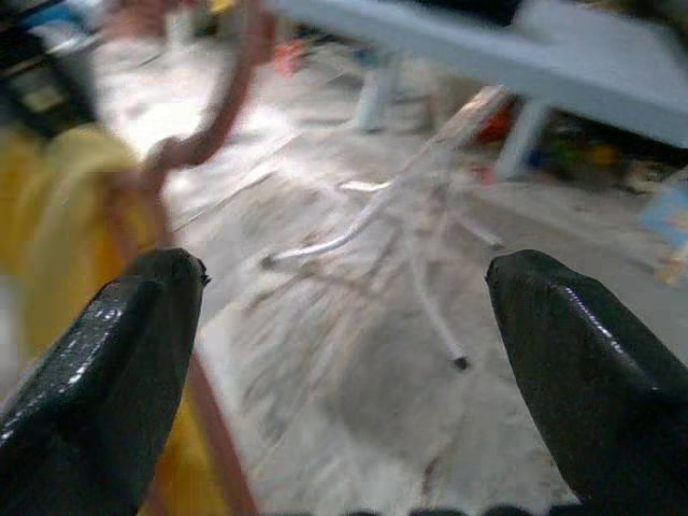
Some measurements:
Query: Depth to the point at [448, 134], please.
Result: About 0.90 metres
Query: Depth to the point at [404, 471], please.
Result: About 0.86 metres
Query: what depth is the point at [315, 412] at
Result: About 0.92 metres
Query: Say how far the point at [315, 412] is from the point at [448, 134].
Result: About 0.64 metres
